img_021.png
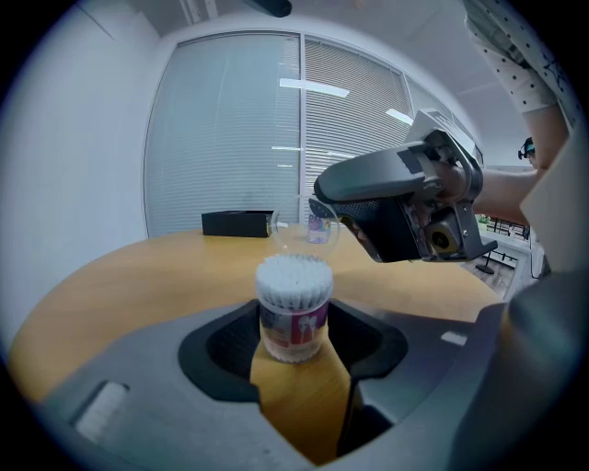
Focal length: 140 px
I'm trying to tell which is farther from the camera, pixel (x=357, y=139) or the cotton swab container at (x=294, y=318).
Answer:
pixel (x=357, y=139)
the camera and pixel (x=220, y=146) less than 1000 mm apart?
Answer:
Yes.
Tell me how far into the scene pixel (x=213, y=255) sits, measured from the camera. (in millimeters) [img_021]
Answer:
308
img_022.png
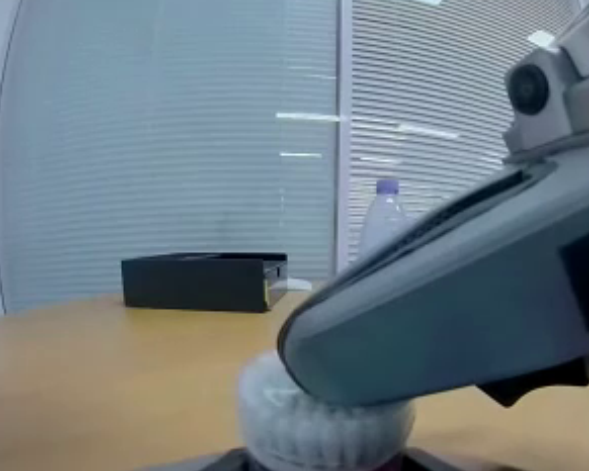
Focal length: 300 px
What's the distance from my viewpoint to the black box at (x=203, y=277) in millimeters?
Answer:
481
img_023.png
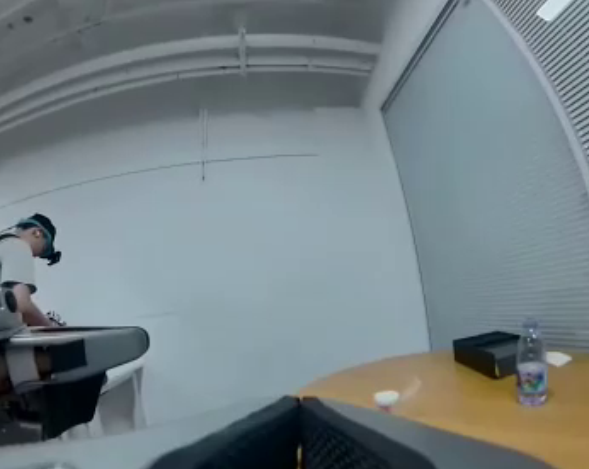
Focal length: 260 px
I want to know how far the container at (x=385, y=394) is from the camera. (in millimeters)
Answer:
489
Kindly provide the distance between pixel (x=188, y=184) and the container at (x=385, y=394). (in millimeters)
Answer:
1872
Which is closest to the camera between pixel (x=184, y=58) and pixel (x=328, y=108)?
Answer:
pixel (x=184, y=58)
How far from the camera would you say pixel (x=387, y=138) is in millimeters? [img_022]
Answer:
913
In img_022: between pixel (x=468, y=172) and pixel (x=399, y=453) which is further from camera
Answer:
pixel (x=468, y=172)
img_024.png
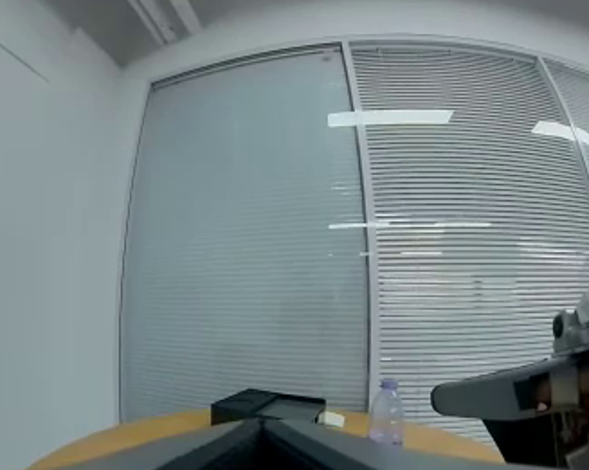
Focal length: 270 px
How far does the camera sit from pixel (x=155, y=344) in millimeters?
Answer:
1001
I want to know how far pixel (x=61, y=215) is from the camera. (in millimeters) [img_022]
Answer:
821
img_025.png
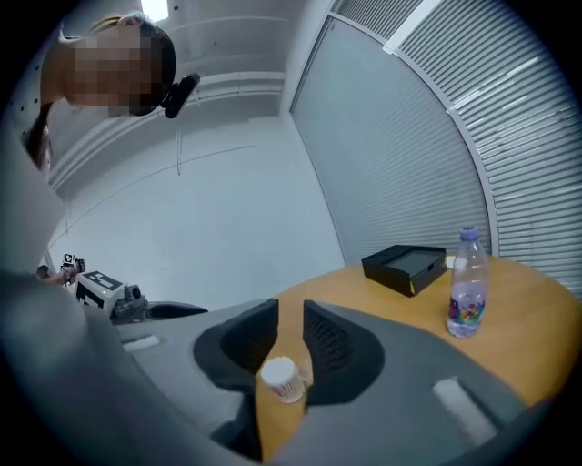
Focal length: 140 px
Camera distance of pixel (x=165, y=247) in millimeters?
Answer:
1105
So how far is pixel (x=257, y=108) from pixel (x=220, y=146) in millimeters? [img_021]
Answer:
347
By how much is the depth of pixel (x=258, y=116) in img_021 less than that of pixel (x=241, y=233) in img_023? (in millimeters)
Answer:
1096
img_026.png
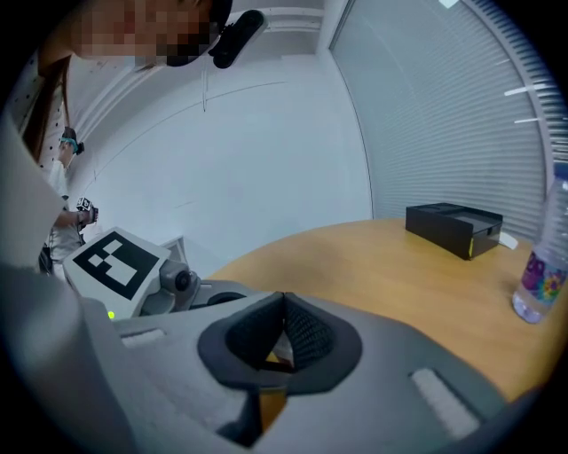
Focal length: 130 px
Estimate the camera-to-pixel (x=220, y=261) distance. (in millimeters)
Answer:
1374
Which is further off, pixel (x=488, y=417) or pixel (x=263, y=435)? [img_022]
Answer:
pixel (x=488, y=417)
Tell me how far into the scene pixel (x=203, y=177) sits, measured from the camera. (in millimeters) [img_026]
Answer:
1185
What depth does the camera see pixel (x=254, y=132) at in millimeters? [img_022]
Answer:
875
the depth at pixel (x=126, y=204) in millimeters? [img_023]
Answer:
1786
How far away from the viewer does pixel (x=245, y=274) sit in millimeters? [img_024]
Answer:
1048
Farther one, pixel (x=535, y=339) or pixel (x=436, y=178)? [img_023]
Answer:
pixel (x=436, y=178)
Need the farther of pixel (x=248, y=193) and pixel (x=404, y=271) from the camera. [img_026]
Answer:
pixel (x=248, y=193)
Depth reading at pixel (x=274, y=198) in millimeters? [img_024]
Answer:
1132
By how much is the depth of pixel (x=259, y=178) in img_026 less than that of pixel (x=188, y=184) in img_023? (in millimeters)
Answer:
674
